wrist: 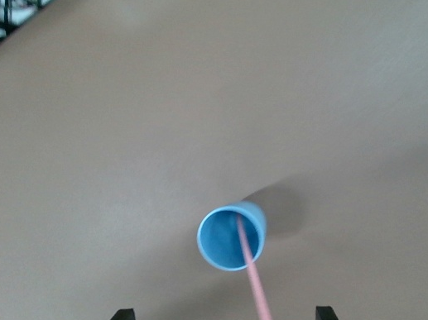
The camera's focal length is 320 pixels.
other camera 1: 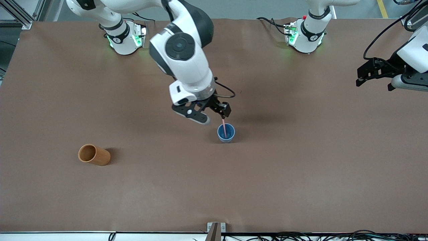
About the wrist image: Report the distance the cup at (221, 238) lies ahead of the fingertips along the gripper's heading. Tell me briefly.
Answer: Around 0.281 m to go.
